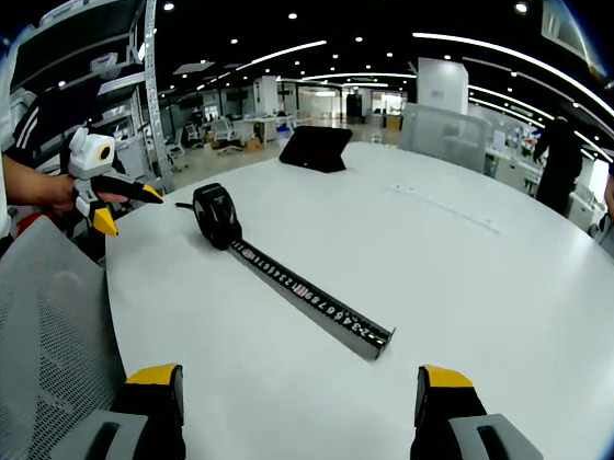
Okay, point (x=220, y=405) versus point (x=270, y=130): which one's closer to the camera?

Point (x=220, y=405).

I want to know how far point (x=246, y=66) is from point (x=220, y=405). [inches]

Around 249.8 inches, point to point.

If you measured straight from point (x=147, y=216) to point (x=270, y=130) with a ruler, what would you get (inches)?

I get 170.3 inches.

